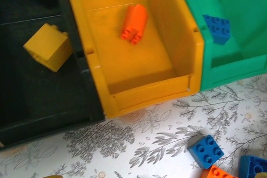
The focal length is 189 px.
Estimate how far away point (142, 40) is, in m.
0.27
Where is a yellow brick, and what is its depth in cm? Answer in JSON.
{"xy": [48, 46], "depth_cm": 21.6}
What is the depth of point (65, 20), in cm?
18.1
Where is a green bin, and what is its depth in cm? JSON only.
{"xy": [250, 36], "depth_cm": 27.6}
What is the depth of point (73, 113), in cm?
19.6
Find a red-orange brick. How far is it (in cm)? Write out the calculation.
Location: (133, 22)
Endpoints: (124, 20), (145, 27)
Size in pixels = √((145 − 124)² + (27 − 20)²) = 22 px
Actual size ≈ 2.8 cm
Depth = focal length × actual size ÷ size in pixels = 189 × 2.8 ÷ 22 = 24.1 cm
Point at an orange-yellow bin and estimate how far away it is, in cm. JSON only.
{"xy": [139, 75], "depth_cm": 26.1}
